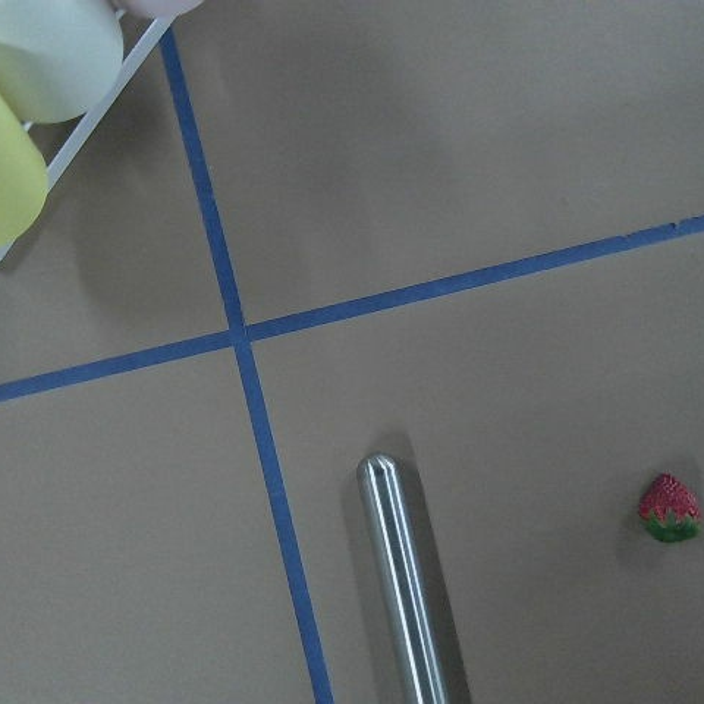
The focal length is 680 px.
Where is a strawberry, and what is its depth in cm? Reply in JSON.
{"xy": [669, 509], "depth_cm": 36.7}
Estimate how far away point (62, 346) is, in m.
0.39
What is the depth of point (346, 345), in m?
0.40
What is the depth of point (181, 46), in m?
0.41
